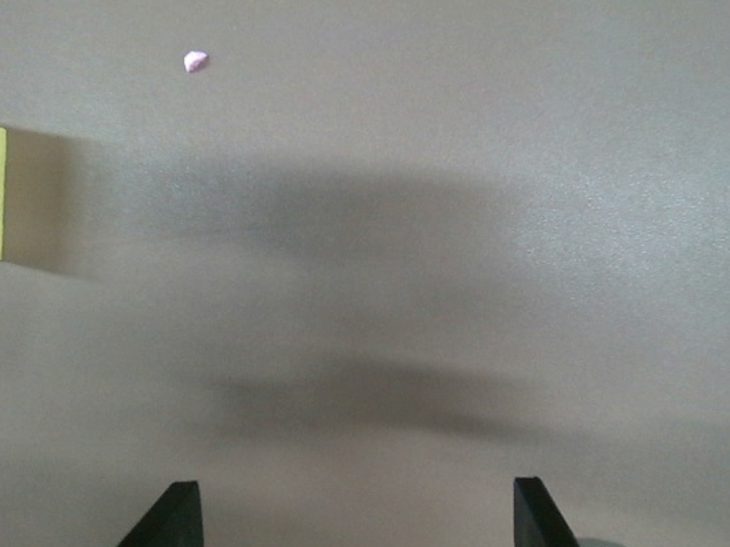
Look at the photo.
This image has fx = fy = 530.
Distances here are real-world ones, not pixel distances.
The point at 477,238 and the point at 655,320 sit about 7.8 centimetres from each other.
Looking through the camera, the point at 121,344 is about 25.8 centimetres away.
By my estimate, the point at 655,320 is 20.5 centimetres from the camera.
